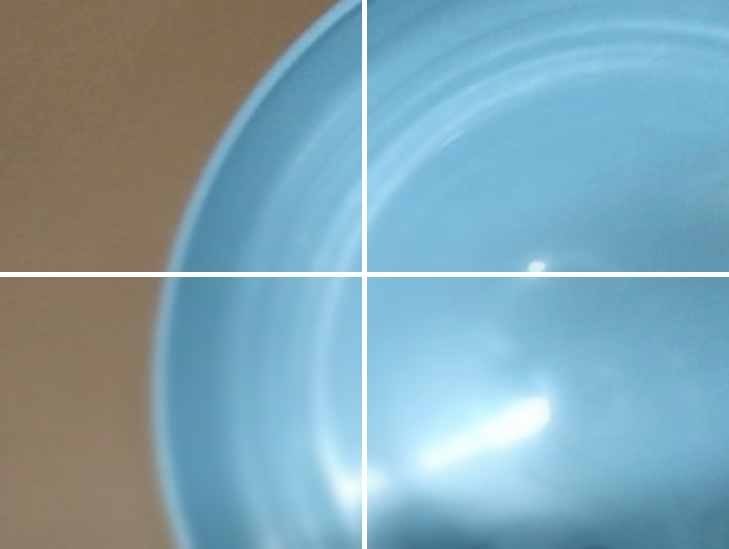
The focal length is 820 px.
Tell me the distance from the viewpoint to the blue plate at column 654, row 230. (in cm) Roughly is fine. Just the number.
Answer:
18
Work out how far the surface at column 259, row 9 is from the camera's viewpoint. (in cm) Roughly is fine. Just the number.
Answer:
22
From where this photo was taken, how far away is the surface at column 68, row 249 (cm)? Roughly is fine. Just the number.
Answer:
23
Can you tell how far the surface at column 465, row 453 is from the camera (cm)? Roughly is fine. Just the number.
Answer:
19
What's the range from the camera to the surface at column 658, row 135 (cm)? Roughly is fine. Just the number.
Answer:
18
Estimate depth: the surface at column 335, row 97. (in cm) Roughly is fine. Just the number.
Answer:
19
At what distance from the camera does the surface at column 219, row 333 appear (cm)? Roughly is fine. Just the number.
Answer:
19
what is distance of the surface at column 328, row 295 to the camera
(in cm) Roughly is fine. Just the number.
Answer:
20
